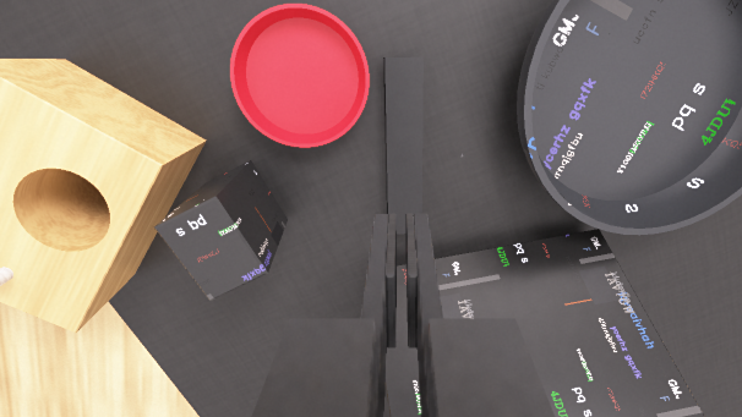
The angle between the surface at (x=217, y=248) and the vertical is 90 degrees.
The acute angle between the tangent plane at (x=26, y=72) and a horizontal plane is 90 degrees.
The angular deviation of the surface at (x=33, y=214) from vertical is 0 degrees.
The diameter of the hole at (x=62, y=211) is 3.1 centimeters.
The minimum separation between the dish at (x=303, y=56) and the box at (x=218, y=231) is 1.7 centimeters.
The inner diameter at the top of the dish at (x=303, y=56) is 5.4 centimeters.
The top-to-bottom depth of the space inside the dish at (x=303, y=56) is 0.9 centimeters.
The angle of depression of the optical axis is 71 degrees.
